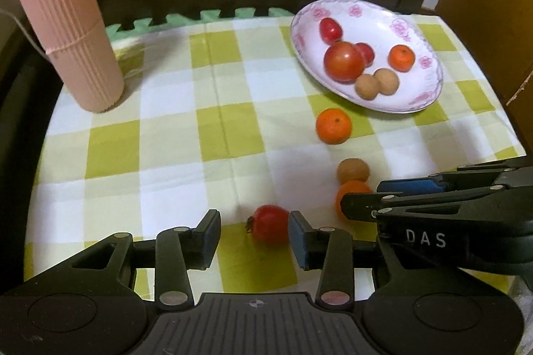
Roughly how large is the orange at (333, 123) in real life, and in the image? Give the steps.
Real size ≈ 3.2 cm
Edge pixels: (333, 108), (333, 144)
Size in the image = 144 - 108 = 36 px
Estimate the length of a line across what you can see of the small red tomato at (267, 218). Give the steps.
Real size ≈ 2.9 cm
Edge pixels: (267, 204), (267, 244)
Size in the image = 244 - 204 = 40 px
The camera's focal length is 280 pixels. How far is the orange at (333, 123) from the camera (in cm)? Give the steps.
Distance = focal length · real size / size in the image = 280 · 3.2 / 36 = 24.9 cm
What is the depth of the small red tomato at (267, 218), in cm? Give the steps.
Distance = focal length · real size / size in the image = 280 · 2.9 / 40 = 20.3 cm
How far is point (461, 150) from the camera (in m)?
0.250
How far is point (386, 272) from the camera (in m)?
0.072
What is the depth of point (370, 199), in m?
0.160
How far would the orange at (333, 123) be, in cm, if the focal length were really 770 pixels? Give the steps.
Distance = focal length · real size / size in the image = 770 · 3.2 / 36 = 68.4 cm
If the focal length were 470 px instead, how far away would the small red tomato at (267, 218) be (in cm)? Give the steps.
Distance = focal length · real size / size in the image = 470 · 2.9 / 40 = 34.1 cm
